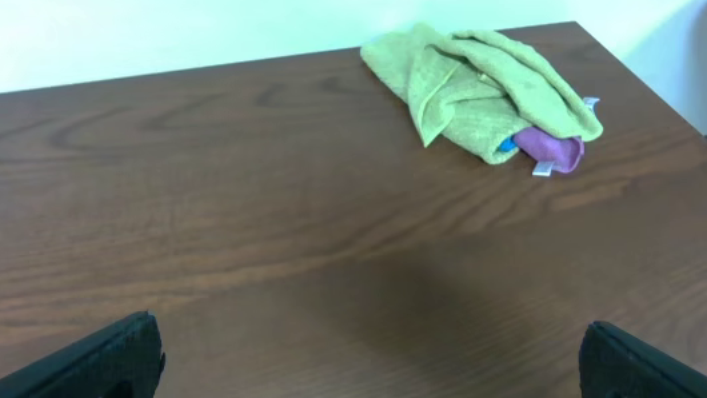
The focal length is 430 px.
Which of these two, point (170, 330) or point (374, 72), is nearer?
point (170, 330)

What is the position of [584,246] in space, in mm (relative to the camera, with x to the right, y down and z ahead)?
(240, 49, 439)

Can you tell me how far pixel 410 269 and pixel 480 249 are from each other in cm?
7.7

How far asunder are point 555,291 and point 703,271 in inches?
6.46

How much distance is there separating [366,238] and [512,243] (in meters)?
0.150

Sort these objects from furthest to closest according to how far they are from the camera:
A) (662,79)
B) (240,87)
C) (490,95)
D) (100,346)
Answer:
1. (662,79)
2. (240,87)
3. (490,95)
4. (100,346)

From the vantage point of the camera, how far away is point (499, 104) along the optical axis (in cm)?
48.9

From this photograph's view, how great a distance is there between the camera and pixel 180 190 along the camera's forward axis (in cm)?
46.9

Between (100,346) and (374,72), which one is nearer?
(100,346)

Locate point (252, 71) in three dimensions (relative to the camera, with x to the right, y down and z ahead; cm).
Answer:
(-13.9, -17.7, 60.1)

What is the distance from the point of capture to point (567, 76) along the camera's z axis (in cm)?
62.1

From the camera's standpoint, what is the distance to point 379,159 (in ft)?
1.658

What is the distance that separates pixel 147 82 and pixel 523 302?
53.1 cm

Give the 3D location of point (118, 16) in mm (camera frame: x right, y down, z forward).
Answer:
(-299, -232, 552)

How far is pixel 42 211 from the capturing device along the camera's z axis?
1.462 ft

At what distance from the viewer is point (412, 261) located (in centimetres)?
42.2

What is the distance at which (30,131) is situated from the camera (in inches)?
20.25

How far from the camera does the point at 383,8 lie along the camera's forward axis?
0.641 m

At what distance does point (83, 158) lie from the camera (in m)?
0.492

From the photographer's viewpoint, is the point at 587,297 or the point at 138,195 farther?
the point at 138,195

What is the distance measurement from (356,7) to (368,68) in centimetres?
9.8

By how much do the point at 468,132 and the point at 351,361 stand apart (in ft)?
0.922

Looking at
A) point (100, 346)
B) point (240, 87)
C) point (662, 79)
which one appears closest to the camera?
point (100, 346)
